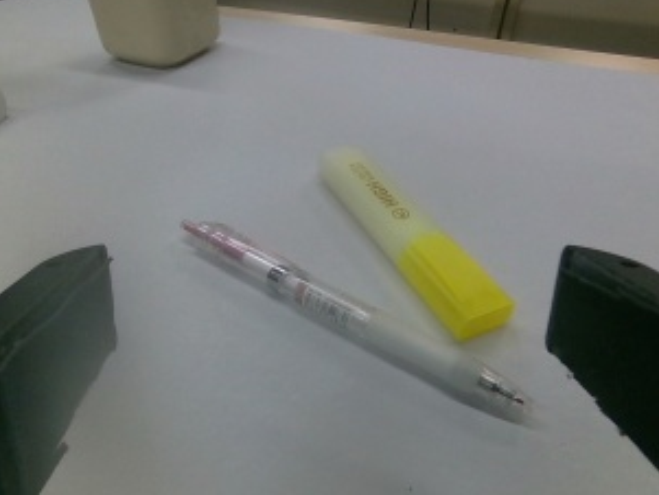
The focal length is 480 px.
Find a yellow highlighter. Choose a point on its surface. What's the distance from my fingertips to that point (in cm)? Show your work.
Where the fingertips would meet: at (323, 259), depth ≈ 11.2 cm
Yellow highlighter: at (469, 301), depth ≈ 16.3 cm
Forward = object depth - fingertip depth = 16.3 - 11.2 = 5.1 cm
Right of the fingertips ≈ 5.4 cm
Down from the fingertips ≈ 1.7 cm
Total distance = √(forward² + right² + down²) = √(5.1² + 5.4² + 1.7²) = 7.6 cm
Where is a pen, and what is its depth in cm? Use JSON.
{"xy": [436, 360], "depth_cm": 15.3}
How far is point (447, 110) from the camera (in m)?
0.301
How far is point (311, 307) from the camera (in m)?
0.173
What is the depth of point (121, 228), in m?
0.221
